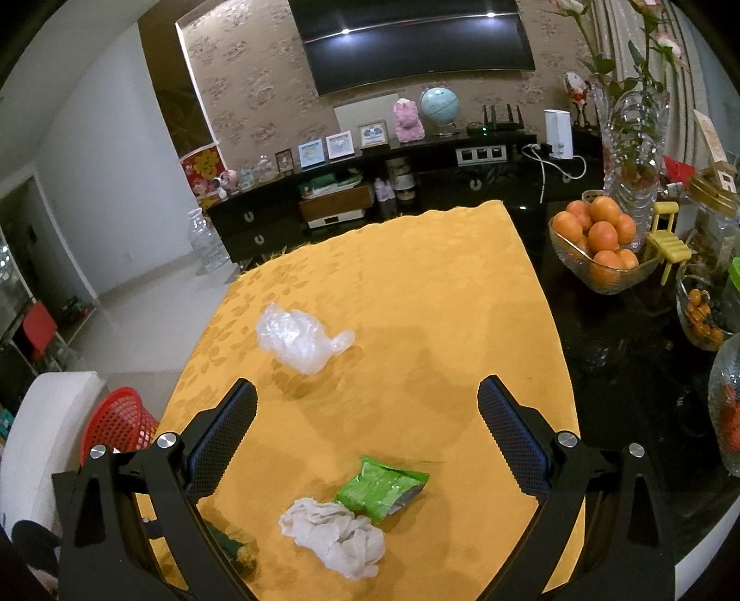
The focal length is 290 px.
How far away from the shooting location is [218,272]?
166.2 cm

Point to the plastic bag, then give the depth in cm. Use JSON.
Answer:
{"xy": [301, 340], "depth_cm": 30.1}

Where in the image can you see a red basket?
(123, 423)

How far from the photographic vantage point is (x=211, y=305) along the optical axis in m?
1.35

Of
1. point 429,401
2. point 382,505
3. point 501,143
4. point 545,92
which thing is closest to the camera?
point 382,505

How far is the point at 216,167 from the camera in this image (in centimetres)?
152.1

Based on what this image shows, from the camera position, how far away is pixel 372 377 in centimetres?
29.9

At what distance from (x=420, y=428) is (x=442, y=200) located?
1129mm

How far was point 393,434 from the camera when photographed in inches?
9.50

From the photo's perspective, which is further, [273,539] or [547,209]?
[547,209]

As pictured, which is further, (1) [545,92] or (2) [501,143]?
(1) [545,92]

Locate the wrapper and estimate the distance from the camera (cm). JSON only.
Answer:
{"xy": [382, 486], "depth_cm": 18.7}

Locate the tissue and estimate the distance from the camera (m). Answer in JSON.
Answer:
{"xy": [336, 536], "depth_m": 0.143}

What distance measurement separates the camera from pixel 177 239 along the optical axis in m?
1.92

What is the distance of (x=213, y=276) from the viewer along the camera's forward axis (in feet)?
5.40

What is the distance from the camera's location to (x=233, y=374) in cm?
35.2

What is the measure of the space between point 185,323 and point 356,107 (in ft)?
4.94

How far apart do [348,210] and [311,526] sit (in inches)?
52.72

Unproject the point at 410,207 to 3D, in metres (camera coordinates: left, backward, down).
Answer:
(-0.218, -1.397, -0.497)

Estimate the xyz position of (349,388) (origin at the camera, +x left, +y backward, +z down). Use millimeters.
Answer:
(19, -295, 90)

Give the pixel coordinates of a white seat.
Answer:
(42, 430)

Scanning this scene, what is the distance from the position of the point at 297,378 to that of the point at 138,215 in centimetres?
251.4

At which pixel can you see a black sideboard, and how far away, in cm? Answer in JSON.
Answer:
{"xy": [370, 185], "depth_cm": 132.6}
